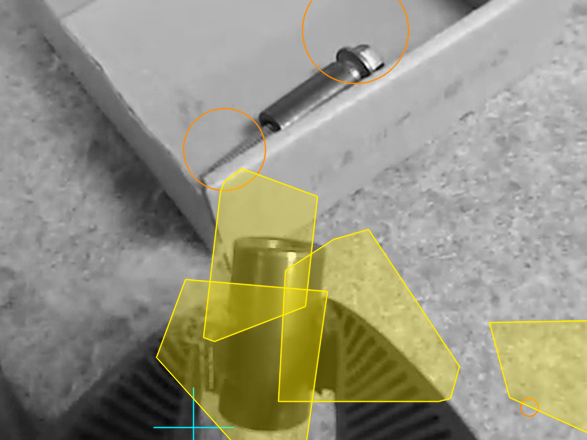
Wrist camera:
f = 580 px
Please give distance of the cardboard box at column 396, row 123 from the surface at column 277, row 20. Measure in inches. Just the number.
3.6
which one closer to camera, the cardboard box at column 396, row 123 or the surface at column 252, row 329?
surface at column 252, row 329
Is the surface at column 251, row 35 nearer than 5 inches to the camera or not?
No.
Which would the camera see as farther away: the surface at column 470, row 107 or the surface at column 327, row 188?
surface at column 470, row 107
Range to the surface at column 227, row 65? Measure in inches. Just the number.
9.2
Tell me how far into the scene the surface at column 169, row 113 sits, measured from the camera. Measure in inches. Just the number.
8.8
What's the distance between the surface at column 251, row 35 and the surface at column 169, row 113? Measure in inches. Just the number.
2.0
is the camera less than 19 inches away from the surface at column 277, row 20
Yes.
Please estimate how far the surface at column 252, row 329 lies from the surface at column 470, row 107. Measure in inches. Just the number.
5.3
